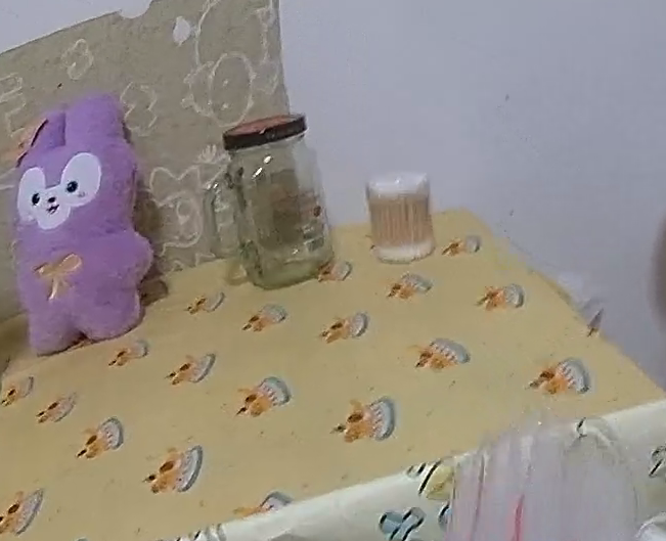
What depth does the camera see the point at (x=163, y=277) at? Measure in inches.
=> Its depth is about 25.4 in.
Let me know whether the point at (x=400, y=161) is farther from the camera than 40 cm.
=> Yes
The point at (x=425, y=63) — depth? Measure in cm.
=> Maybe 62.0 cm.
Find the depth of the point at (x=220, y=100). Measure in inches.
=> Roughly 23.8 in from the viewpoint.
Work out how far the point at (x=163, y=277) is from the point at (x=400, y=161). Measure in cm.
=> Looks like 26.9 cm.
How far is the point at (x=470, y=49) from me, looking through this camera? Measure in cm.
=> That's 62.0 cm.
